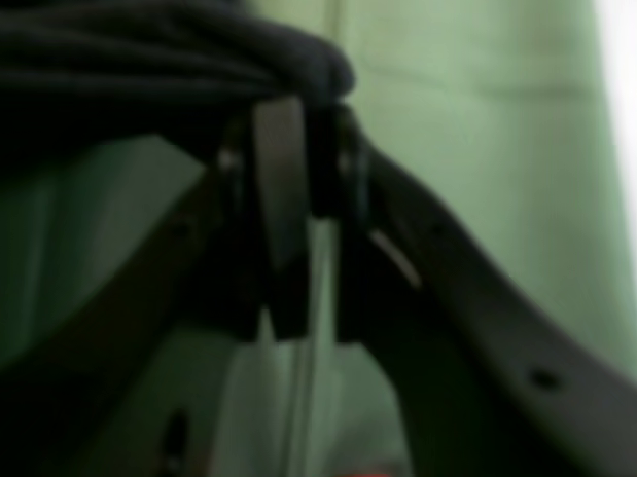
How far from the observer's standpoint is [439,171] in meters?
0.30

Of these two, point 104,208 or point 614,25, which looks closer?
point 104,208

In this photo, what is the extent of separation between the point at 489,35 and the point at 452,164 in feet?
0.28

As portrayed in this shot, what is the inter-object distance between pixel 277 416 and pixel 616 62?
0.928 ft

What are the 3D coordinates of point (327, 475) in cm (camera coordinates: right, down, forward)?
(0.4, 10.2, 25.4)

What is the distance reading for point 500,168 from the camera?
30.4 centimetres

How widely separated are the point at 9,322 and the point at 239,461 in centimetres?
11.1

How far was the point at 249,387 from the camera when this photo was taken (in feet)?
0.84

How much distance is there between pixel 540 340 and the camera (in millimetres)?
63

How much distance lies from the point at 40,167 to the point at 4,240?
3.4cm

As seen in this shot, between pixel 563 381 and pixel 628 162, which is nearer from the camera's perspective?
pixel 563 381

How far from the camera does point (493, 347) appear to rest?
0.06 m

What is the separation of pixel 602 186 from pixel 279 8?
203 mm

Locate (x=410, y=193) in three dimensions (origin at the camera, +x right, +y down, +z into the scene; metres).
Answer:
(0.014, -0.007, 0.088)

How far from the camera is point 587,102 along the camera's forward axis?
1.050 feet

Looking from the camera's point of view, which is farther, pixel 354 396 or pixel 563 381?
pixel 354 396

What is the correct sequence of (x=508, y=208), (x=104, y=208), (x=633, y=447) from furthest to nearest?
(x=508, y=208), (x=104, y=208), (x=633, y=447)

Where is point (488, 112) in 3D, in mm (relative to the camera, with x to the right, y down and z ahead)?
(94, -71, 310)

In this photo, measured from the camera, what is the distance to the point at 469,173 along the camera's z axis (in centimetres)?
30.0

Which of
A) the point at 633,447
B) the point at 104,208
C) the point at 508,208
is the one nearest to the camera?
the point at 633,447

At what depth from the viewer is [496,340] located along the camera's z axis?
0.06 meters

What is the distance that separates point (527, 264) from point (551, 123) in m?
0.08

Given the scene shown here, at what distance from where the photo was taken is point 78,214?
0.24 m
